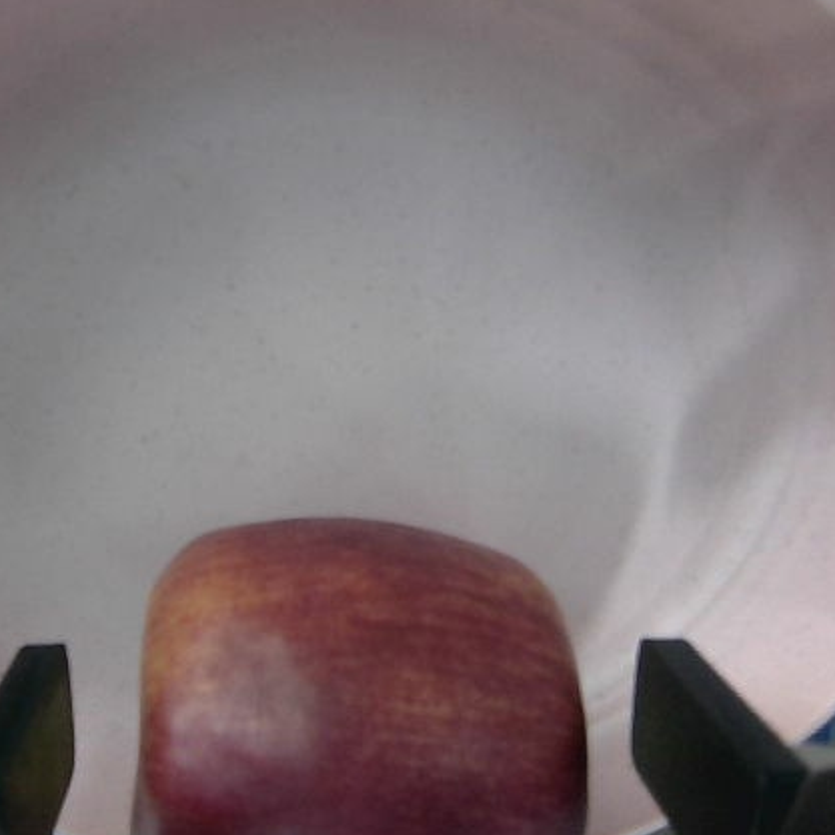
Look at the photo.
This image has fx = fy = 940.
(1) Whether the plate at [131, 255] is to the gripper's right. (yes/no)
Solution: No.
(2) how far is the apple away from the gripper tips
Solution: 0.041 m.
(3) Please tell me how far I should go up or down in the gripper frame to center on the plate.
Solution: 0.068 m up.
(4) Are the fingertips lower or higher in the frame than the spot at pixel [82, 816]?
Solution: Higher.
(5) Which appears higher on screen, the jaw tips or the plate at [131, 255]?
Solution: The plate at [131, 255].
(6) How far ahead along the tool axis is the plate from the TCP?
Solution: 0.005 m.
